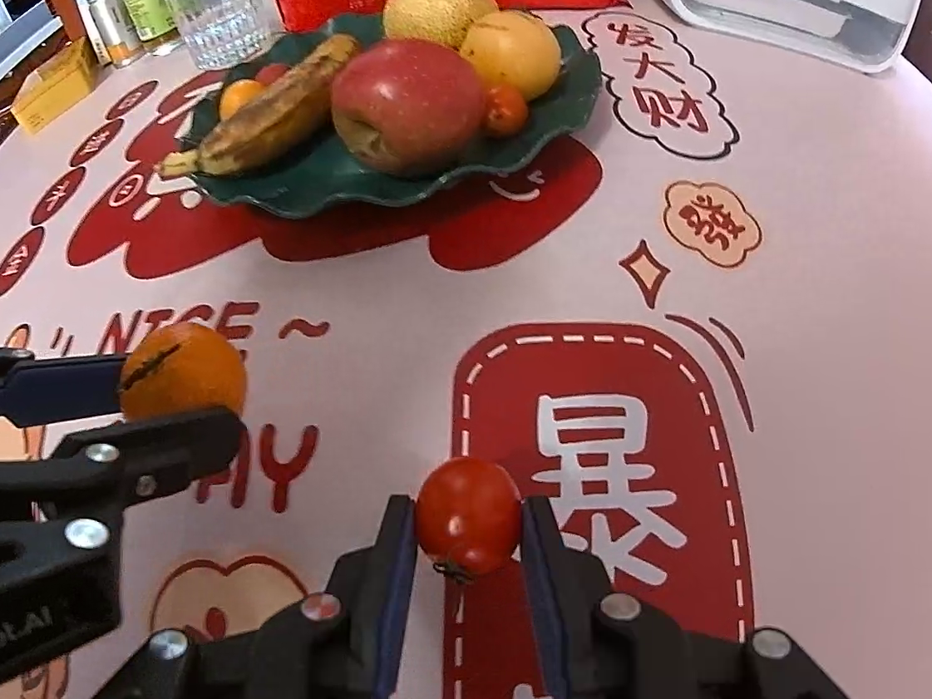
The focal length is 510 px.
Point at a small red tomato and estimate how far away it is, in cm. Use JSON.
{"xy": [467, 514], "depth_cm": 10.9}
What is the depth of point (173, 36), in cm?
39.0
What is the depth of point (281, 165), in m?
0.24
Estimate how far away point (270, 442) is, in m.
0.17
